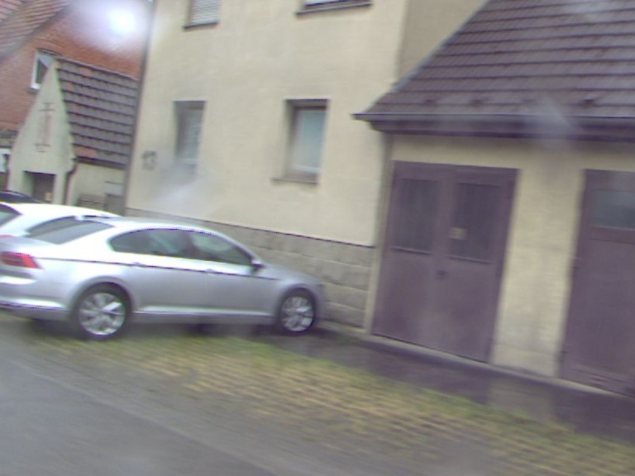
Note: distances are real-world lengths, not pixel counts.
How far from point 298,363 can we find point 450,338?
8.32 ft

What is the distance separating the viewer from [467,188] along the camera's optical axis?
37.4ft

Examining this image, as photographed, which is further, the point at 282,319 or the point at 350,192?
the point at 350,192

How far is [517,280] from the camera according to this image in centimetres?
1056

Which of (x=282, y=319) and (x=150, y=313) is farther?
(x=282, y=319)

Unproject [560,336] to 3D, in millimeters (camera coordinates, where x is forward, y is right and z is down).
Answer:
(9925, 3053, 1202)

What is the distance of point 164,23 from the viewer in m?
18.4

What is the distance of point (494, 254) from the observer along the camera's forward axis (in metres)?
10.9

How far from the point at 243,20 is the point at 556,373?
9396mm

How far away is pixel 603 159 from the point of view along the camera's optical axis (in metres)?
9.65

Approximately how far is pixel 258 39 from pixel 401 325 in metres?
6.40

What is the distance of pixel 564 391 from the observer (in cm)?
918

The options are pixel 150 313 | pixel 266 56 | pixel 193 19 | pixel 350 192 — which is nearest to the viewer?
pixel 150 313

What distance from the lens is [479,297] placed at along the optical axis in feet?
36.2

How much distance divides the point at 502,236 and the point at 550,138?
4.75 feet

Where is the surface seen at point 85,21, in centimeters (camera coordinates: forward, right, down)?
(3058, -785, -729)

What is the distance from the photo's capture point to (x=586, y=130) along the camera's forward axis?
9.40 metres

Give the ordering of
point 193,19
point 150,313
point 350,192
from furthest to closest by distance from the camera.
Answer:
1. point 193,19
2. point 350,192
3. point 150,313

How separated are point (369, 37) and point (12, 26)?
22208 mm

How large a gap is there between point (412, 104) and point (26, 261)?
5488 mm

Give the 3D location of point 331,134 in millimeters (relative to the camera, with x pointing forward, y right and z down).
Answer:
(13681, 278, -1650)

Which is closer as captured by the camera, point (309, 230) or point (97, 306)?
point (97, 306)

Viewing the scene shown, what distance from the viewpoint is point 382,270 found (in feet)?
40.9
